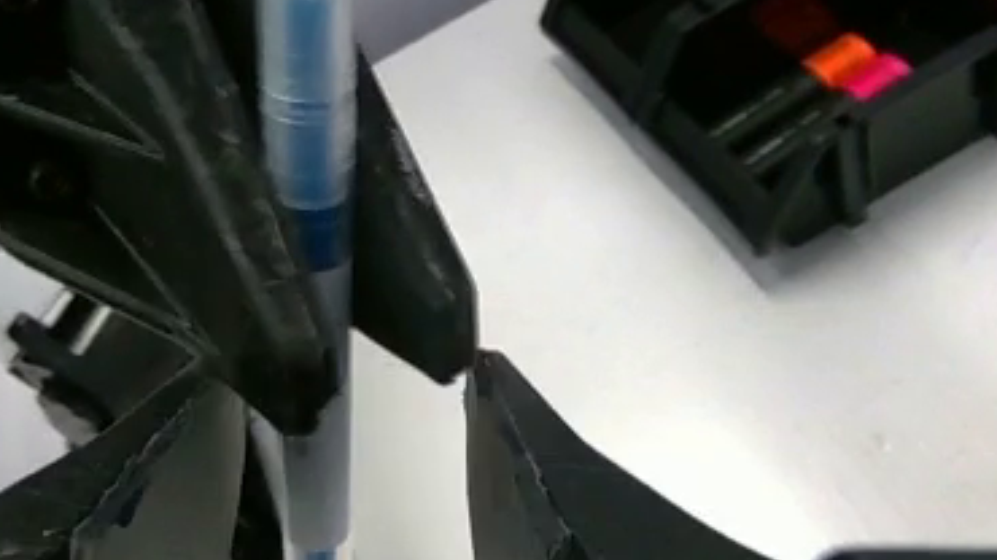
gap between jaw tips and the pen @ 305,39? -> around 5.5 cm
